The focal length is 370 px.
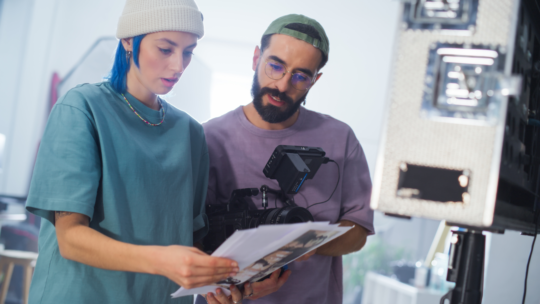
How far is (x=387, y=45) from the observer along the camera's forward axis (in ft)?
9.72

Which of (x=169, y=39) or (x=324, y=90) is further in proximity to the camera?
(x=324, y=90)

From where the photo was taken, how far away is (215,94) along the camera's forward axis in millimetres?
2875

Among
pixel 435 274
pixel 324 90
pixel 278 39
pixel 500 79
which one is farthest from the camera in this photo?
pixel 324 90

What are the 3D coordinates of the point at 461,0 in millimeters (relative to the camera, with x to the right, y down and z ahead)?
(258, -204, 504)

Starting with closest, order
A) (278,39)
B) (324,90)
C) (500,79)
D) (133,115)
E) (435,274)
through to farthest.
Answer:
(500,79)
(133,115)
(278,39)
(435,274)
(324,90)

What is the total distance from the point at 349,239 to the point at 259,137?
1.34 feet

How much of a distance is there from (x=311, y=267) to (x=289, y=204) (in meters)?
0.21

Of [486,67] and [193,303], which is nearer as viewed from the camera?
[486,67]

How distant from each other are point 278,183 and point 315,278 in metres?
0.32

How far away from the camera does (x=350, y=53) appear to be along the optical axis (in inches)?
116

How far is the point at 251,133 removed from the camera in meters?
1.16

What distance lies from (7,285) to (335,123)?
2593mm

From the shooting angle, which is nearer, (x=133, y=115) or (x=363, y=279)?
(x=133, y=115)

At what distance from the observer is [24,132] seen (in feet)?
10.4

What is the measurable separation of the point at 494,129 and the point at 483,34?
127mm

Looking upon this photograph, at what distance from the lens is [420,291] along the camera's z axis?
7.54 feet

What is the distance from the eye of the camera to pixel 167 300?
2.80ft

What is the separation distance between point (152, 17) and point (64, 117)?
29 centimetres

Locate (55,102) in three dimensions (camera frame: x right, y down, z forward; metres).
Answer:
(-0.40, -0.09, 0.70)

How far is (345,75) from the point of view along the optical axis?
294 centimetres

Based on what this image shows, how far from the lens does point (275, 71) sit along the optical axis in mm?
1119

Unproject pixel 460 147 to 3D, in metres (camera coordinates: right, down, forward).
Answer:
(0.25, -0.01, 0.49)
